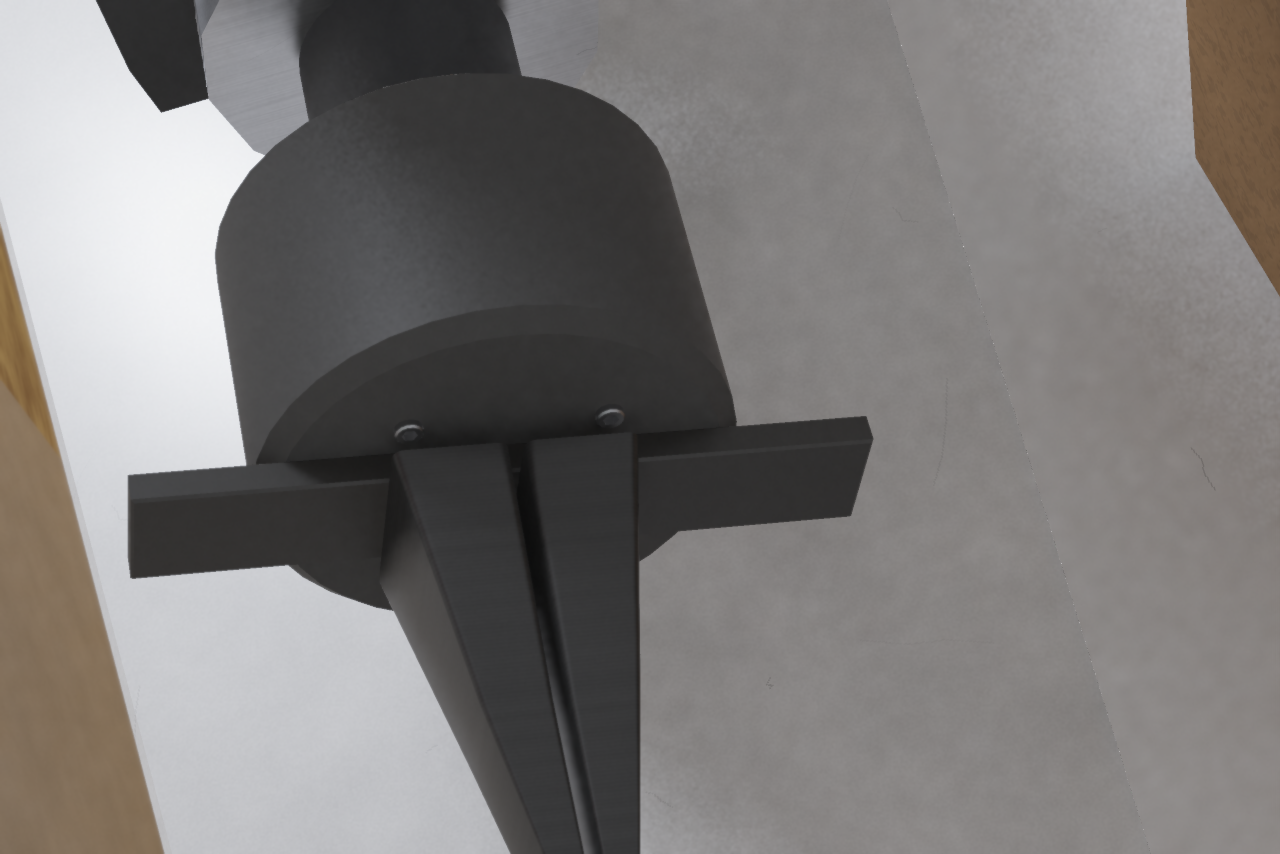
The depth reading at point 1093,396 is sixty-eight centimetres.
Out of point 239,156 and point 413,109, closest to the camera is point 413,109.
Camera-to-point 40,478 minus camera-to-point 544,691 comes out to one hundred fifteen centimetres.
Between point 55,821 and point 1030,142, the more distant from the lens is point 55,821.
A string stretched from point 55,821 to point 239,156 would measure seventy centimetres.
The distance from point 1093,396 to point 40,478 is one hundred five centimetres.
